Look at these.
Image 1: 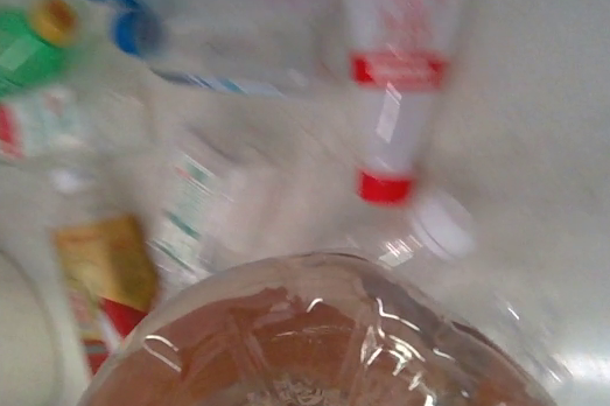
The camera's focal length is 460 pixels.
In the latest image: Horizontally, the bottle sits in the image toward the left.
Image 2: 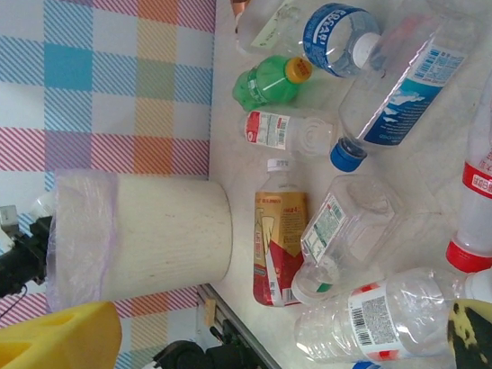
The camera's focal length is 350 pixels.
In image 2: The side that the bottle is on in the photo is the right.
